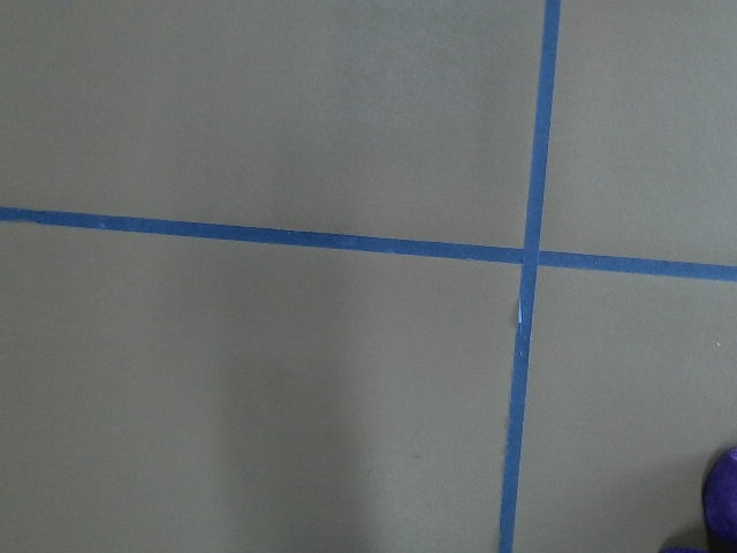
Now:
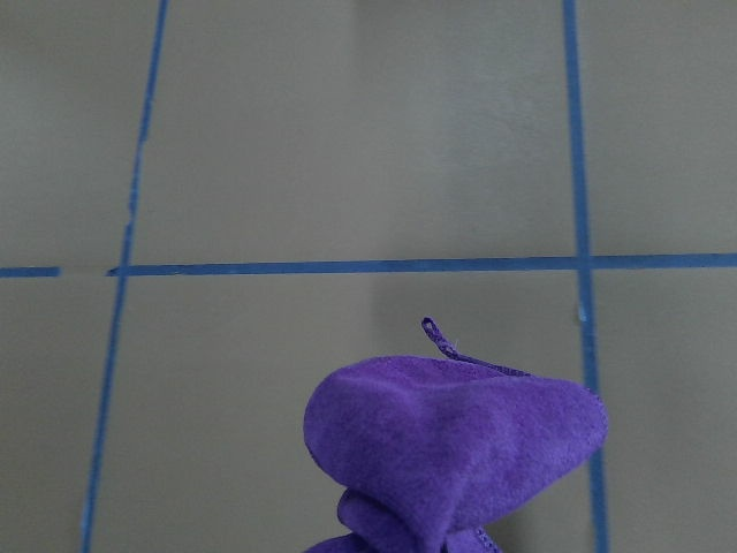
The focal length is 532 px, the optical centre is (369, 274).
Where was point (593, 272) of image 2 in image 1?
[540, 269]
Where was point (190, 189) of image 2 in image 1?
[35, 103]
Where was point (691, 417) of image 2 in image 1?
[615, 431]
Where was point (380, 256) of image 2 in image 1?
[296, 225]
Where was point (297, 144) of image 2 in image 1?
[190, 58]
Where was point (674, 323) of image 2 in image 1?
[614, 332]
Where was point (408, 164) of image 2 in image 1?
[337, 107]
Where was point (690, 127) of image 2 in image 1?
[667, 108]
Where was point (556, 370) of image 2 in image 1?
[487, 375]
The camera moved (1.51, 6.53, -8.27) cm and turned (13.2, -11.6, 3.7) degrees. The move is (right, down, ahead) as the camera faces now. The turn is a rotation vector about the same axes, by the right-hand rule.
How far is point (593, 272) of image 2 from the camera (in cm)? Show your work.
Match in image 1: (540, 269)
Lens distortion: small
With the camera's turn undone = (540, 269) rotated by (-13.2, 11.6, -3.7) degrees = (679, 383)
Disparity in y = 383 - 272 = 111 px
Pixels from centre = 383 - 274 = 109 px
Depth = (focal length * move down - pixels from centre * move ahead) / disparity = (532 * 6.53 - 109 * (-8.27)) / 111 = (3473.96 - (-901.43)) / 111 = 4375.39 / 111 = 39.4 cm
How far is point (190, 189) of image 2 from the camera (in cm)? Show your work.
Match in image 1: (35, 103)
Lens distortion: small
With the camera's turn undone = (35, 103) rotated by (-13.2, 11.6, -3.7) degrees = (174, 257)
Disparity in y = 257 - 189 = 68 px
Pixels from centre = 257 - 274 = -17 px
Depth = (focal length * move down - pixels from centre * move ahead) / disparity = (532 * 6.53 - (-17) * (-8.27)) / 68 = (3473.96 - 140.59) / 68 = 3333.37 / 68 = 49.0 cm
